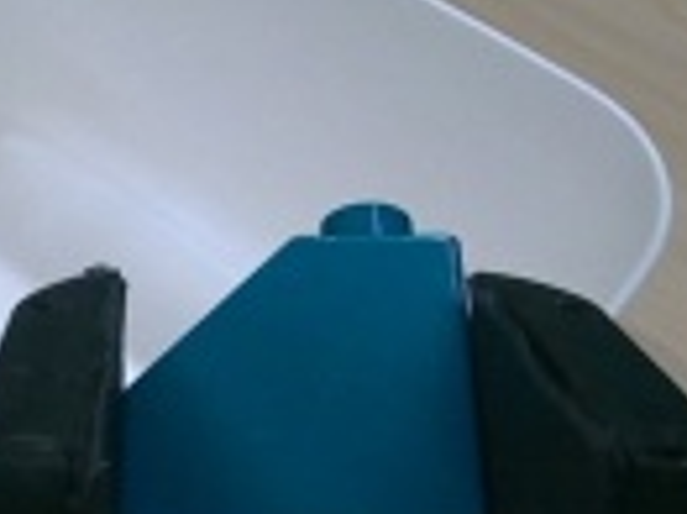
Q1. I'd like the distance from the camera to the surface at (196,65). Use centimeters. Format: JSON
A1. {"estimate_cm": 35.2}

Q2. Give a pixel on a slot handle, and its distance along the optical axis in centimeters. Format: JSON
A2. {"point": null, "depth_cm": null}

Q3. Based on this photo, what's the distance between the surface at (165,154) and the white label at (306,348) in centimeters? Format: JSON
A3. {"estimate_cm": null}

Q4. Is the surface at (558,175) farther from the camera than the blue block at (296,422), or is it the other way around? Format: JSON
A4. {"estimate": "surface at (558,175)"}

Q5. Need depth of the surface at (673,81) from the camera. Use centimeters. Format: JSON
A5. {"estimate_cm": 47.5}

